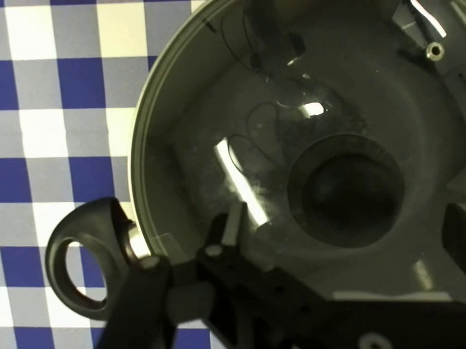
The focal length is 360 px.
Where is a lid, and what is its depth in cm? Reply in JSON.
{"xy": [346, 113], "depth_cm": 30.0}
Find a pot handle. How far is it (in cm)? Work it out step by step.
Position in the image: (94, 226)
Edge pixels: (67, 306), (111, 198)
Span in pixels = √((111 − 67)² + (306 − 198)²) = 117 px
Real span ≈ 7.4 cm
Depth = focal length × real span / span in pixels = 360 × 7.4 / 117 = 22.8 cm
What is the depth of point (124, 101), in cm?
31.6
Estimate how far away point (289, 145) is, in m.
0.307
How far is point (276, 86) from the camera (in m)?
0.296
